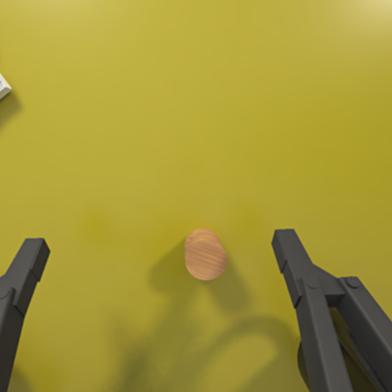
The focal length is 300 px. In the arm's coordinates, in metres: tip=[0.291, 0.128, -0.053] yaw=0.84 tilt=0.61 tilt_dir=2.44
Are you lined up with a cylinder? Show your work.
Cylinder: at (204, 254)
Where the gripper would land, going straight down: (165, 221)
Error right in the image ~ 0.021 m
Error up in the image ~ -0.013 m
Image right, in the arm's axes = (cos(yaw), sin(yaw)) = (cos(0.84), sin(0.84)) = (0.667, 0.745)
Image up, in the arm's axes = (-sin(yaw), cos(yaw)) = (-0.745, 0.667)
Move = error right * image right + error up * image up = 0.021 * (0.667, 0.745) + (-0.013) * (-0.745, 0.667) = (0.024, 0.007) m
Target = tip + move = (0.291, 0.128) + (0.024, 0.007) = (0.315, 0.135) m
Distance to move = sqrt(0.024**2 + 0.007**2) = 0.025 m
Lined up (within 0.02 m)? 0.025 >= 0.02, so no
